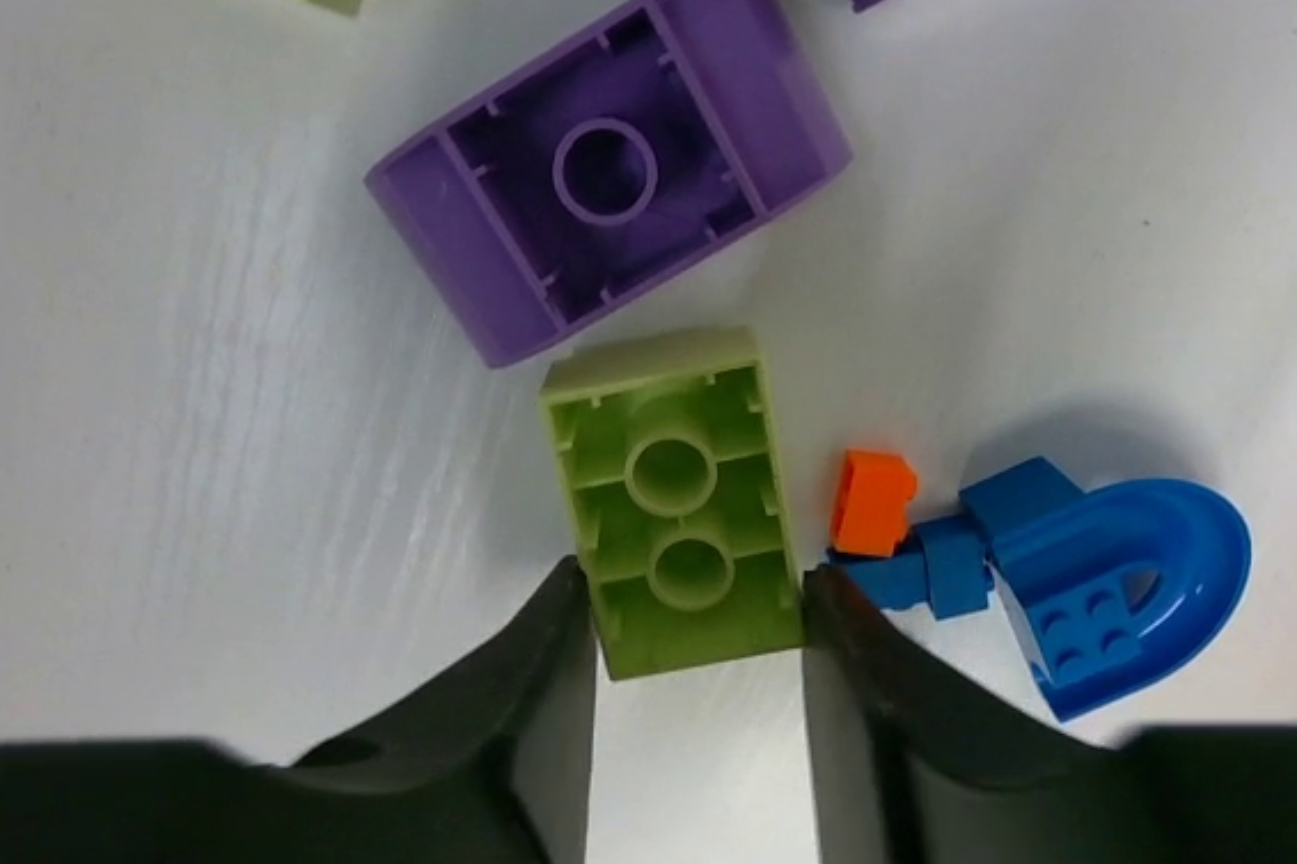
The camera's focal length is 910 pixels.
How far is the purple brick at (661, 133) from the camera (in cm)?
12.2
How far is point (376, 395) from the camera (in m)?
0.144
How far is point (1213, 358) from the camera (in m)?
0.150
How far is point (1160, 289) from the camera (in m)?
0.146
